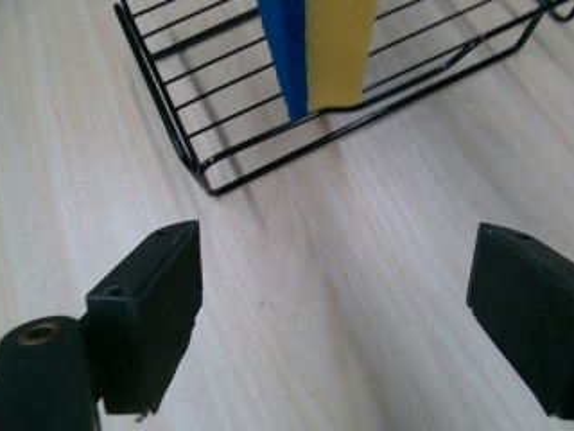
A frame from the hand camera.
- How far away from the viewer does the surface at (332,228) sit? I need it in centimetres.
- 20.1 centimeters
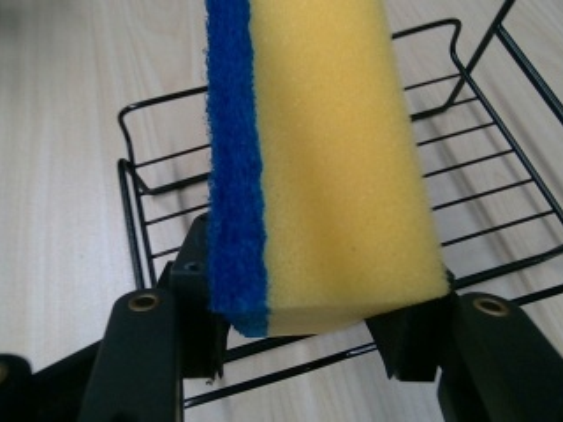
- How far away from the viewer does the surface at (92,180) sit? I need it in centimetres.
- 24.1 centimeters
